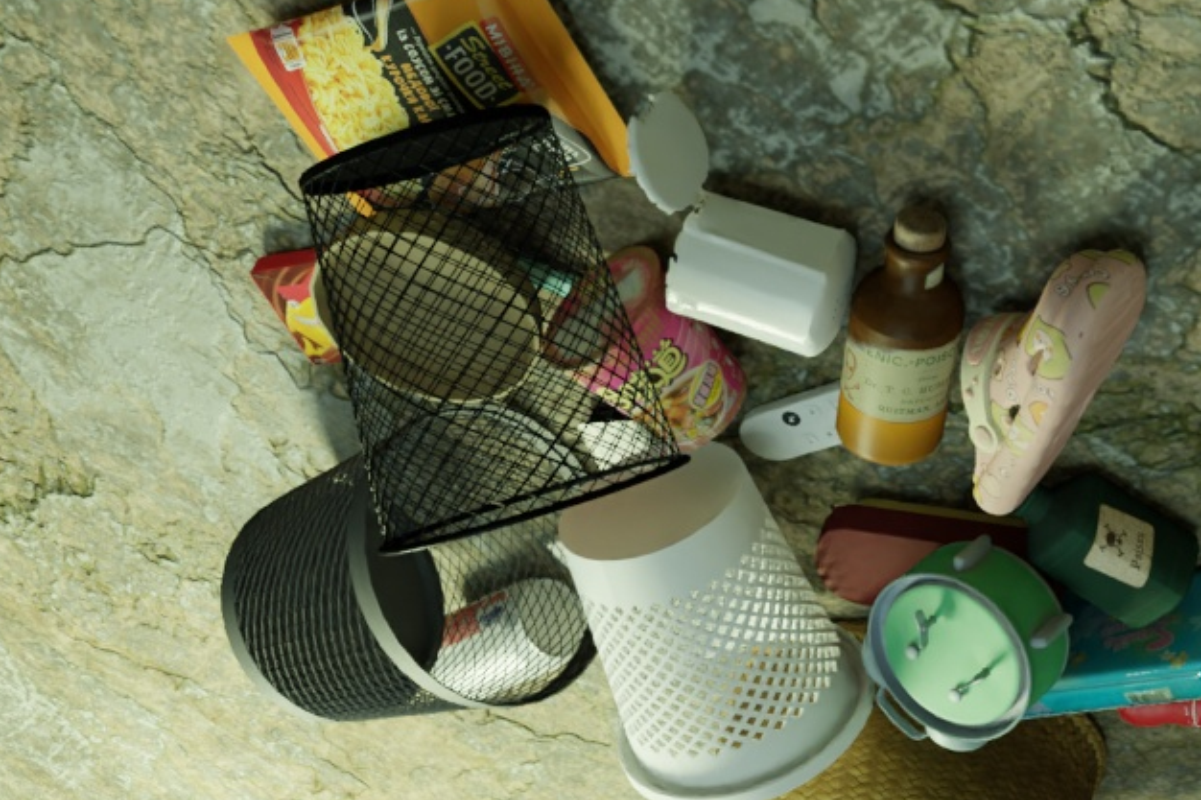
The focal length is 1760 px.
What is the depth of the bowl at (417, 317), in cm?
113.8
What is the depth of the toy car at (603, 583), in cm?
138.6
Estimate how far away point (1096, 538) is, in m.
1.111
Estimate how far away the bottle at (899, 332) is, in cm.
104.6
